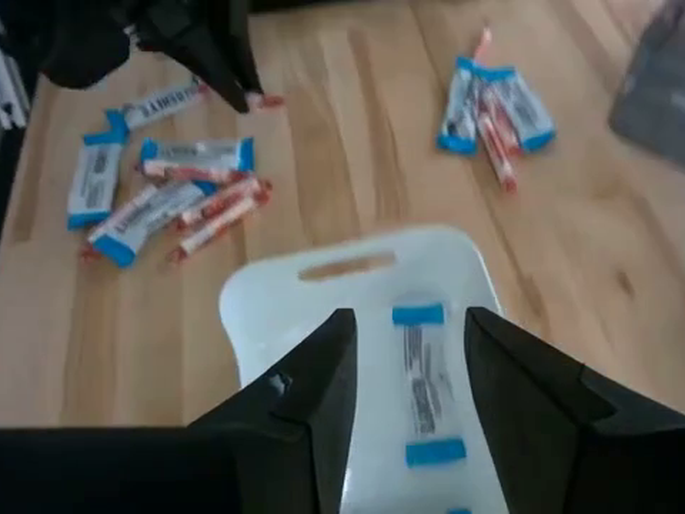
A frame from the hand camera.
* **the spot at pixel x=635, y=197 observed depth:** 33.8 cm
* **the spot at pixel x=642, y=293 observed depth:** 30.2 cm
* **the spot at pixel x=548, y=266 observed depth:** 31.8 cm
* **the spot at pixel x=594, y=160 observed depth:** 35.8 cm
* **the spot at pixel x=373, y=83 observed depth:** 42.2 cm
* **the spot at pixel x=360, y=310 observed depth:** 30.3 cm
